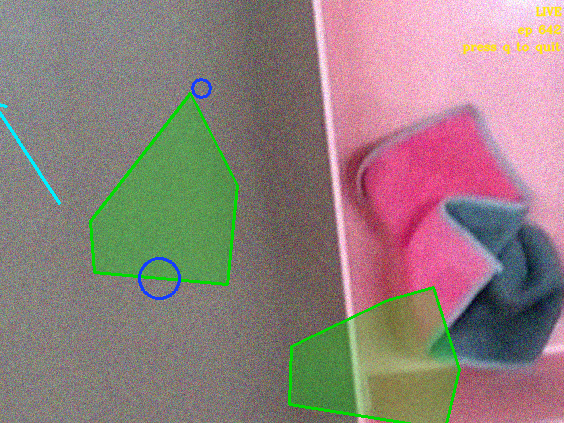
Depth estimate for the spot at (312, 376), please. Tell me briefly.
I'd estimate 25.0in.

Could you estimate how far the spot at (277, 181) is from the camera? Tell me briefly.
Roughly 24.1in from the viewpoint.

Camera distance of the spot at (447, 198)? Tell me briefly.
Somewhere near 22.7in.

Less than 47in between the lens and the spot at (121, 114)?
Yes.

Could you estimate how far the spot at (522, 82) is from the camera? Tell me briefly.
Close to 23.9in.

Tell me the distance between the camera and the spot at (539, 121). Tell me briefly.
Looks like 24.1in.

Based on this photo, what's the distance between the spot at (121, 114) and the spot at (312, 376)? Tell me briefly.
9.6in or so.

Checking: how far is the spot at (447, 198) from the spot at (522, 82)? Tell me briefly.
Estimated: 4.1in.

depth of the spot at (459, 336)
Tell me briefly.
About 23.9in.

